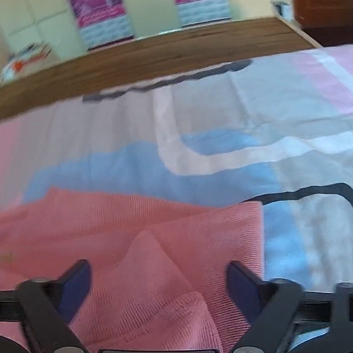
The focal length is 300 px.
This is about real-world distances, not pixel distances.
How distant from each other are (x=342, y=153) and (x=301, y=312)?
206 mm

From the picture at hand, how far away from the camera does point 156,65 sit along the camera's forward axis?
1372mm

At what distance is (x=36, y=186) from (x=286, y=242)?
9.86 inches

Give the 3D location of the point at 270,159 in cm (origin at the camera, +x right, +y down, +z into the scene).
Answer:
(8.0, -1.5, 25.3)

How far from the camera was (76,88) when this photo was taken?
4.606 ft

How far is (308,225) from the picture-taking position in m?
0.199

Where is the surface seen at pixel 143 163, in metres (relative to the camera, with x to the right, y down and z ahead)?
(-0.031, -0.012, 0.285)

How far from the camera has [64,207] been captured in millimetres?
255

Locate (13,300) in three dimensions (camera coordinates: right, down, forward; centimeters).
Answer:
(-4.8, 3.6, 7.5)

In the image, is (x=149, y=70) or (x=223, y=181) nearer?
(x=223, y=181)

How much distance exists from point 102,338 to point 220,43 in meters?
1.495

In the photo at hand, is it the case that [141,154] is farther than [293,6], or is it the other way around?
[293,6]

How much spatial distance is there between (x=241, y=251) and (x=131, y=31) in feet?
7.535

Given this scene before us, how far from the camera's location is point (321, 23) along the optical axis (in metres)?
2.537

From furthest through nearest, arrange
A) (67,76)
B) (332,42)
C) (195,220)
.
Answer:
(332,42) > (67,76) > (195,220)

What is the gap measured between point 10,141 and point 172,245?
1.047 ft

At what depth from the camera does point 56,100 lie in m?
1.352

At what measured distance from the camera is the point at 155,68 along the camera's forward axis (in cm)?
134.6

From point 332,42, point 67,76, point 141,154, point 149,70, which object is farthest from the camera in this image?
point 332,42

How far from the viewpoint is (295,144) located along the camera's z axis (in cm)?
25.8

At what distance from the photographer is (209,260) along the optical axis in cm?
18.9

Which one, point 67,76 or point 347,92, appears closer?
point 347,92

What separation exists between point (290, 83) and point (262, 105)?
58mm
